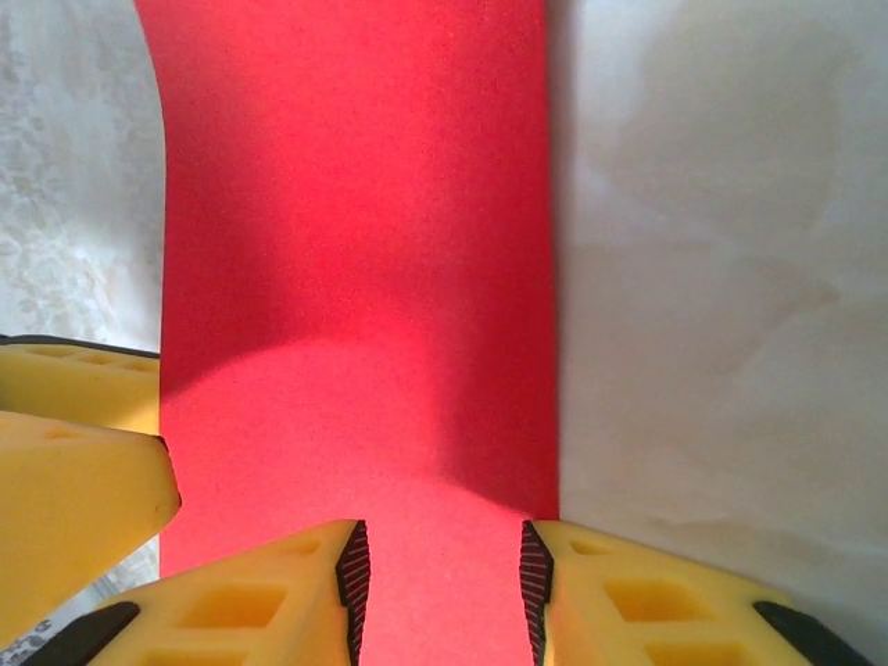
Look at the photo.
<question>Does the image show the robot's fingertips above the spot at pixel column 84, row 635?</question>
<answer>Yes.</answer>
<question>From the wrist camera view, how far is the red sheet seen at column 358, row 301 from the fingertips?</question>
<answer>1.8 in.</answer>
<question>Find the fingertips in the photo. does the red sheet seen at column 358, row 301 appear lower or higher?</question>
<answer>Higher.</answer>
